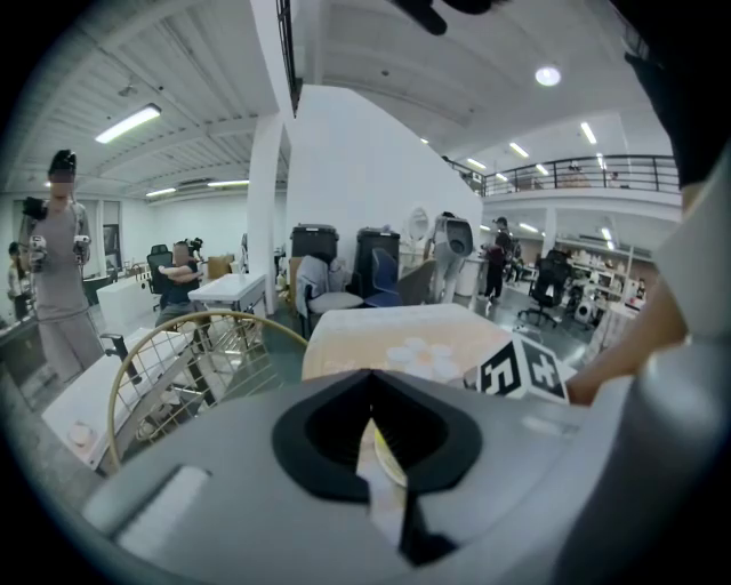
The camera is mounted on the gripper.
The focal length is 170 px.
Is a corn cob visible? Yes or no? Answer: no
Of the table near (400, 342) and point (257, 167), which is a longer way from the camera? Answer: point (257, 167)
